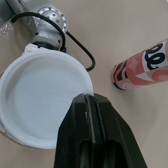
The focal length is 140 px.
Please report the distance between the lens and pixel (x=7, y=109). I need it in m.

0.087 metres

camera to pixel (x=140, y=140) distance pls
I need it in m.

0.311 metres

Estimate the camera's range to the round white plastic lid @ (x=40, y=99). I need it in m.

0.102 metres

